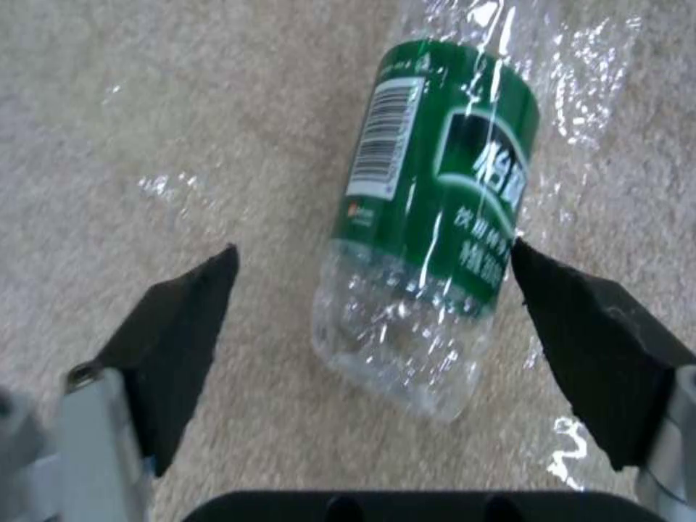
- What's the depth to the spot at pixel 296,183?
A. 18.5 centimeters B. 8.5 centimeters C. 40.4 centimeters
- A
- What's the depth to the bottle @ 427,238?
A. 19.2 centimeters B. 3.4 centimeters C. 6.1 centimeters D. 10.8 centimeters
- D
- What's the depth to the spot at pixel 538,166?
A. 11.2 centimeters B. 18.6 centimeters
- B
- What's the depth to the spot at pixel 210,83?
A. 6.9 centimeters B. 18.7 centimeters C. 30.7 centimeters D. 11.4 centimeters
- B
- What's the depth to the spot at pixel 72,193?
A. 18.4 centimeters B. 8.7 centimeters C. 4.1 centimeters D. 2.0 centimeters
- A
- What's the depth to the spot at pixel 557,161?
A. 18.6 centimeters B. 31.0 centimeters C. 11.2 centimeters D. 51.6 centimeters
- A
